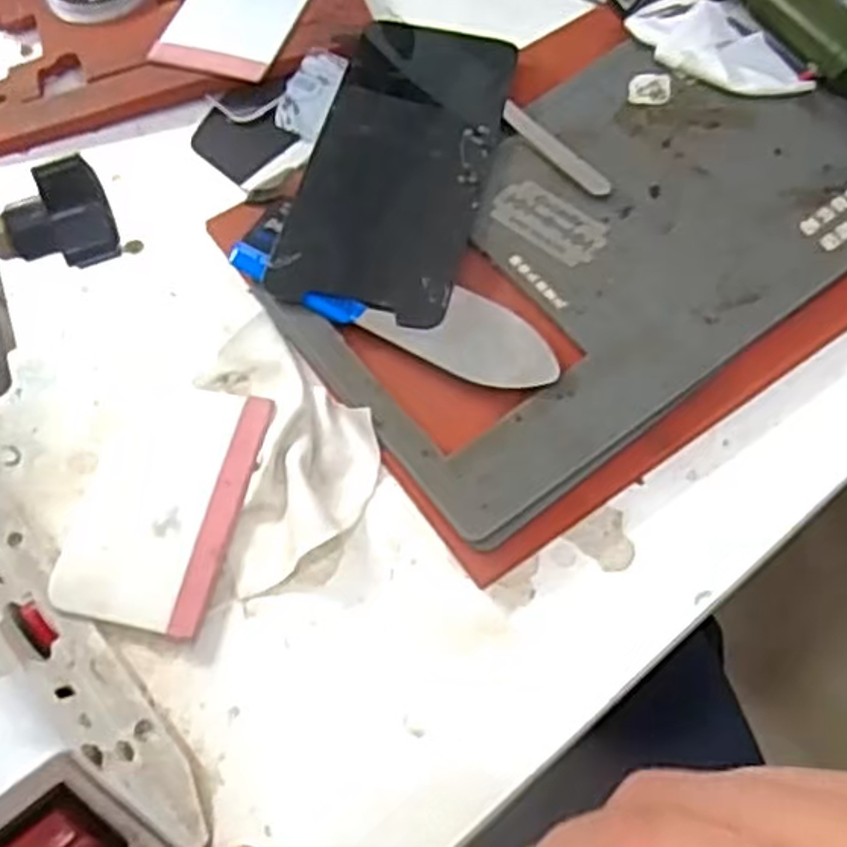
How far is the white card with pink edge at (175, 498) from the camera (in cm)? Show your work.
Edges: (198, 387), (118, 625)
Physical size ≈ 7.9 cm
Size in pixels = √((198 - 118)² + (625 - 387)²) = 251 px
Focal length ≈ 960 px
Depth = focal length · physical size / size in pixels = 960 · 7.9 / 251 = 30.2 cm
